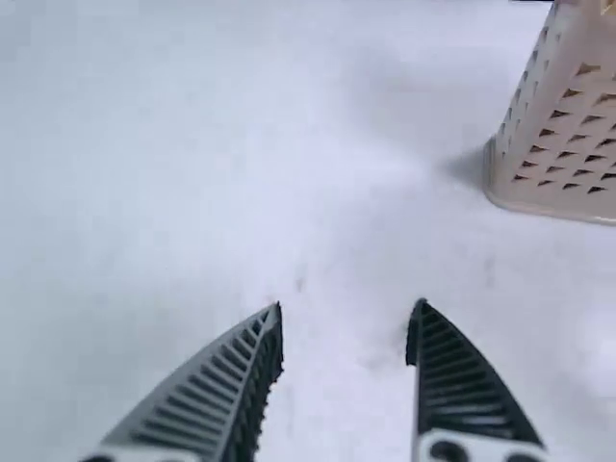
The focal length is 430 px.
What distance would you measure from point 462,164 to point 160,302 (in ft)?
0.82

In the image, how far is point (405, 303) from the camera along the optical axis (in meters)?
0.29

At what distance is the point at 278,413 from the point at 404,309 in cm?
10.5

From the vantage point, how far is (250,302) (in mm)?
306

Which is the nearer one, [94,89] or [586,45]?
[586,45]

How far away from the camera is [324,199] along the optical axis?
339 millimetres

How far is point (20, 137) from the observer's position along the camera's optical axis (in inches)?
16.04

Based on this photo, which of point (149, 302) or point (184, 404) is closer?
point (184, 404)

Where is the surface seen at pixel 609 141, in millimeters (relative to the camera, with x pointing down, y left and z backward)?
(-51, -173, -249)

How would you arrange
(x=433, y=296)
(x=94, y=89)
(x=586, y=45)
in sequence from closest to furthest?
1. (x=586, y=45)
2. (x=433, y=296)
3. (x=94, y=89)

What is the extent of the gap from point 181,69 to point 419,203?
10.45 inches

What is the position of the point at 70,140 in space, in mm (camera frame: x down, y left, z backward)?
(-83, 216, -398)

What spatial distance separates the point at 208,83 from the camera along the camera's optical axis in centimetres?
41.2

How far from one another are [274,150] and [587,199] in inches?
9.18

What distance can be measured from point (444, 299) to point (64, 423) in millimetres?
261

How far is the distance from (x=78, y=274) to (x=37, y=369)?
0.07 metres

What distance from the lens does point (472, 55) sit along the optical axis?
0.39m

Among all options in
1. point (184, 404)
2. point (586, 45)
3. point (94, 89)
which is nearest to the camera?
point (184, 404)

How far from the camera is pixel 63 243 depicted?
346mm

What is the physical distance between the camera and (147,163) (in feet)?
1.23

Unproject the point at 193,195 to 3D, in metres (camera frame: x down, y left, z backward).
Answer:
(-0.029, 0.093, -0.355)

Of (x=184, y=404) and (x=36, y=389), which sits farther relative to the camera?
(x=36, y=389)

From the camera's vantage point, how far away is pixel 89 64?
0.44 m
